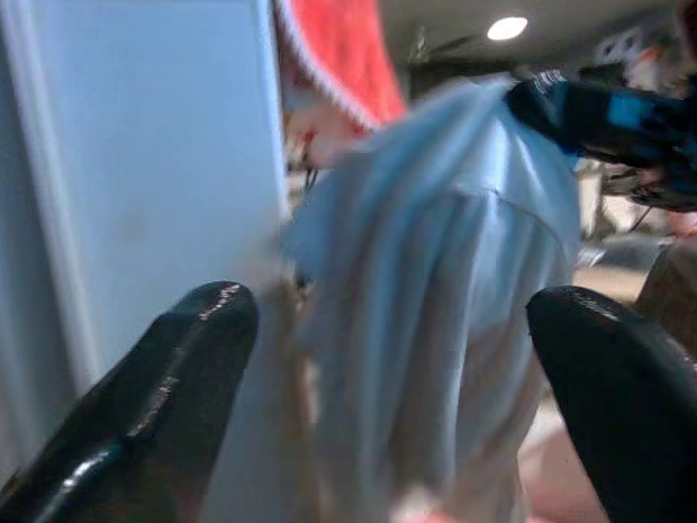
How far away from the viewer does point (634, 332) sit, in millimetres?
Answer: Approximately 73 millimetres.
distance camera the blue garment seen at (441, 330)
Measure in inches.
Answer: I'd estimate 8.9 inches.
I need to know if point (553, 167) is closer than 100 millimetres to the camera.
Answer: No.
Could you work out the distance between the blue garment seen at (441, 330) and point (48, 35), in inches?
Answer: Roughly 11.3 inches in a straight line.
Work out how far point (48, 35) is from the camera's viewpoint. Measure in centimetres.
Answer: 27.6 centimetres.
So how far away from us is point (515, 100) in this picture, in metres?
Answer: Depth: 0.244 metres.
